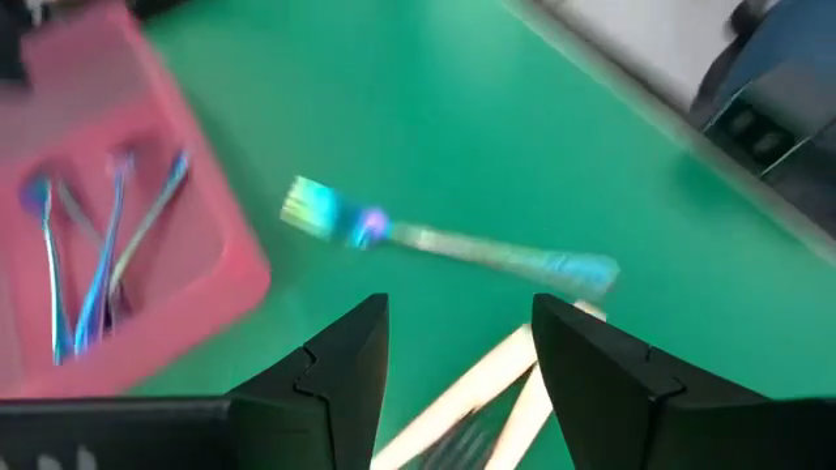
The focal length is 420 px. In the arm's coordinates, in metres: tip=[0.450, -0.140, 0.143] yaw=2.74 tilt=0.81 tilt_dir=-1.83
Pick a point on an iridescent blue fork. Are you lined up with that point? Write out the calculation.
Iridescent blue fork: pixel (444, 240)
Spot straight below the gripper: (478, 378)
Error right in the picture ≈ -0.017 m
Error up in the picture ≈ 0.085 m
Picture right, in the arm's axes = (cos(yaw), sin(yaw)) = (cos(2.74), sin(2.74)) = (-0.920, 0.391)
Picture up, in the arm's axes = (-sin(yaw), cos(yaw)) = (-0.391, -0.920)
Move = error right × picture right + error up × picture up = -0.017 × (-0.920, 0.391) + 0.085 × (-0.391, -0.920) = (-0.018, -0.085) m
Target = tip + move = (0.450, -0.140) + (-0.018, -0.085) = (0.432, -0.225) m
Length of the move = √((-0.018)² + (-0.085)²) = 0.087 m
Lined up (within 0.02 m)? 0.087 ≥ 0.02, so no
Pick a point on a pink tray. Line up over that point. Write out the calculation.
Pink tray: pixel (196, 251)
Spot straight below the gripper: (478, 378)
Error right in the picture ≈ -0.186 m
Error up in the picture ≈ 0.086 m
Picture right, in the arm's axes = (cos(yaw), sin(yaw)) = (cos(2.74), sin(2.74)) = (-0.920, 0.391)
Picture up, in the arm's axes = (-sin(yaw), cos(yaw)) = (-0.391, -0.920)
Move = error right × picture right + error up × picture up = -0.186 × (-0.920, 0.391) + 0.086 × (-0.391, -0.920) = (0.137, -0.152) m
Target = tip + move = (0.450, -0.140) + (0.137, -0.152) = (0.587, -0.292) m
Length of the move = √(0.137² + (-0.152)²) = 0.205 m
Lined up before the move (within 0.02 m)? 0.205 ≥ 0.02, so no
